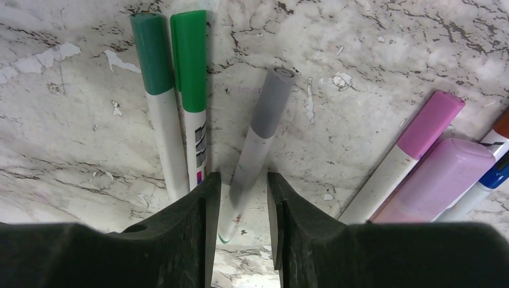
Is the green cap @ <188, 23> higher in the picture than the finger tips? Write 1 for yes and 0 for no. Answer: 1.
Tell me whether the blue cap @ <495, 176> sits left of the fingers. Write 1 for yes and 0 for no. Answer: 0
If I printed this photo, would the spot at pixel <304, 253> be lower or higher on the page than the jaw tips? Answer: Lower.
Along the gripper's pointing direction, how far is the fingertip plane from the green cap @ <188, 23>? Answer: 1.3 cm.
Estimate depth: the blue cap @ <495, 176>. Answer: 12.5 cm.
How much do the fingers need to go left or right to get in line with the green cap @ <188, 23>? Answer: Left 1.8 cm.
